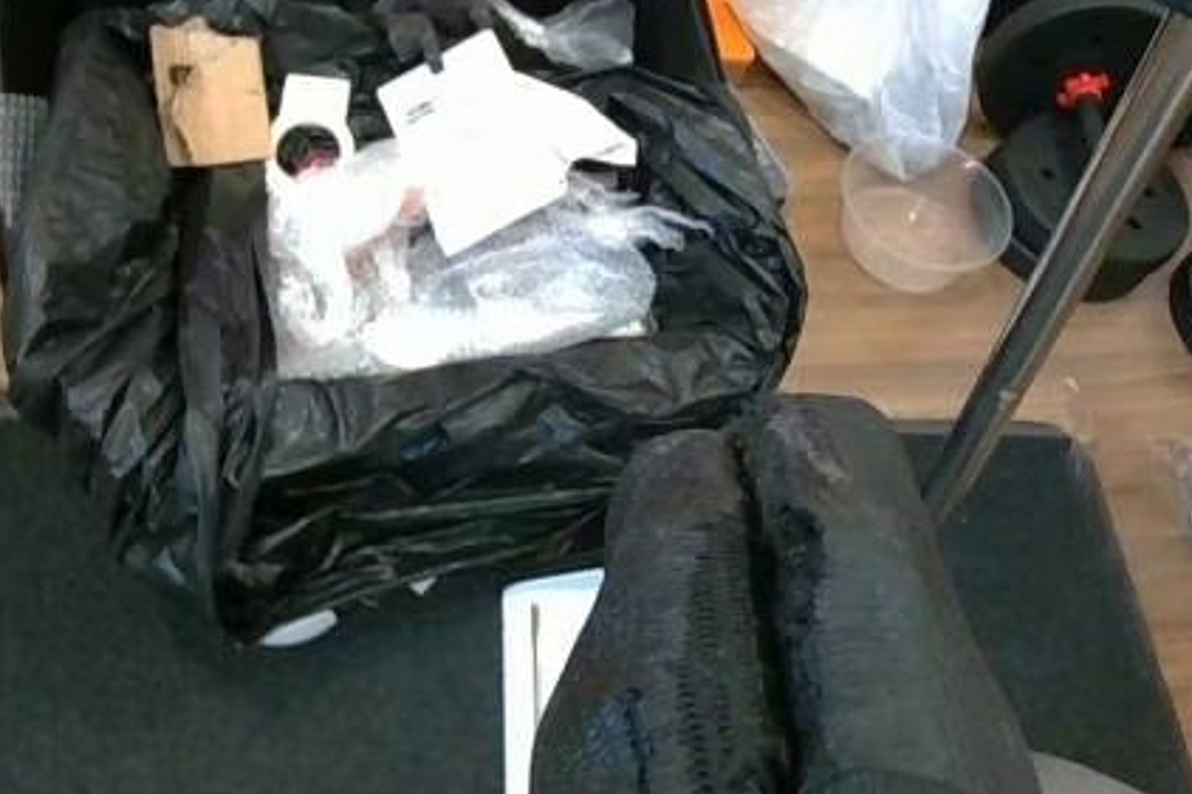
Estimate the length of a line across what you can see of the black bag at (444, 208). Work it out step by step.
Actual size ≈ 46.9 cm
Opposite edges: (0, 263), (757, 170)
Size in pixels = √((757 − 0)² + (263 − 170)²) = 763 px
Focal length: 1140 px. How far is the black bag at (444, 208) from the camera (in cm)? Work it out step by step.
Distance = focal length × actual size ÷ size in pixels = 1140 × 46.9 ÷ 763 = 70.1 cm
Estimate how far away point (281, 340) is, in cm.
69.7
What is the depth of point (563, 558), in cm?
80.9
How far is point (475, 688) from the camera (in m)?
0.77
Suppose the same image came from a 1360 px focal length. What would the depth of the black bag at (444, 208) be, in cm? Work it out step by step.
Distance = focal length × actual size ÷ size in pixels = 1360 × 46.9 ÷ 763 = 83.6 cm
